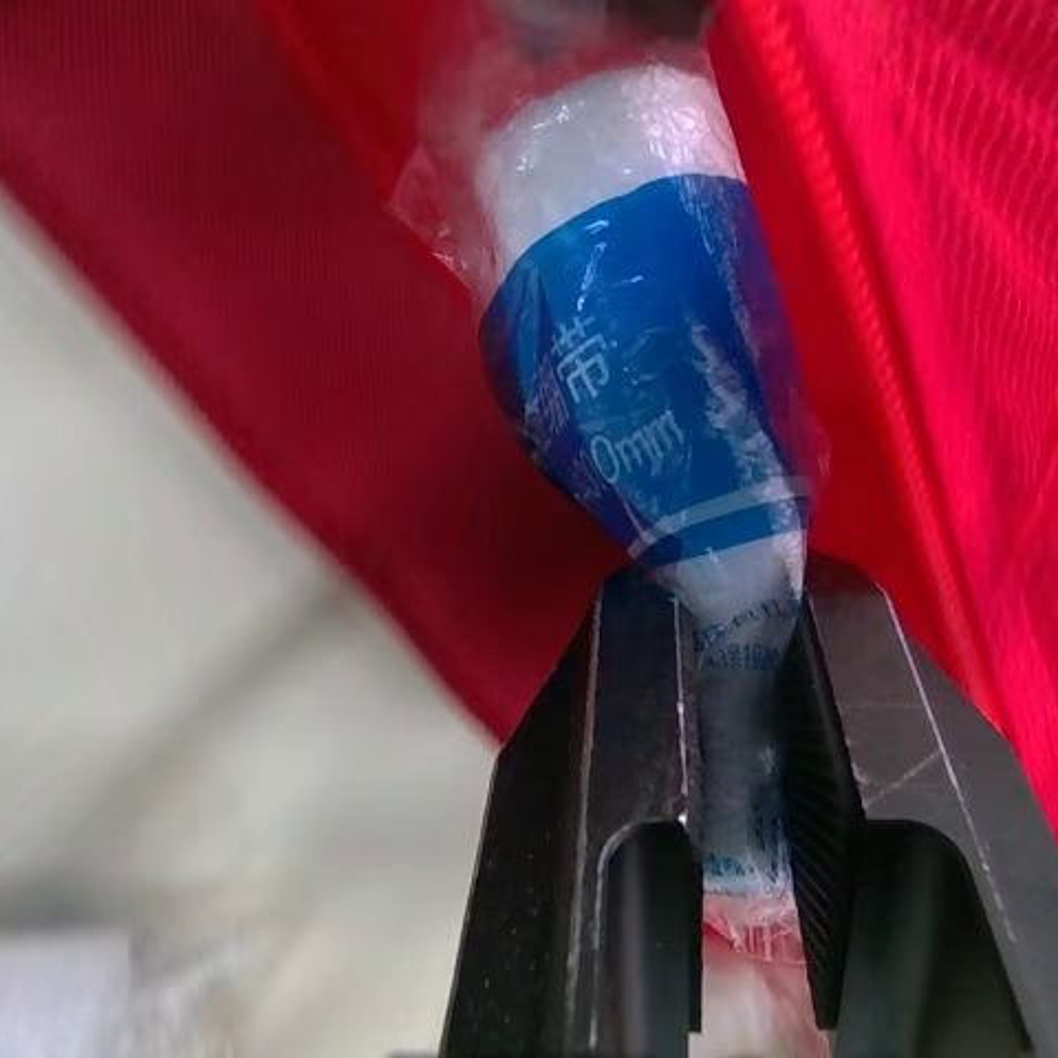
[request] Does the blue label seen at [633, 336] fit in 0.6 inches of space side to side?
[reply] no
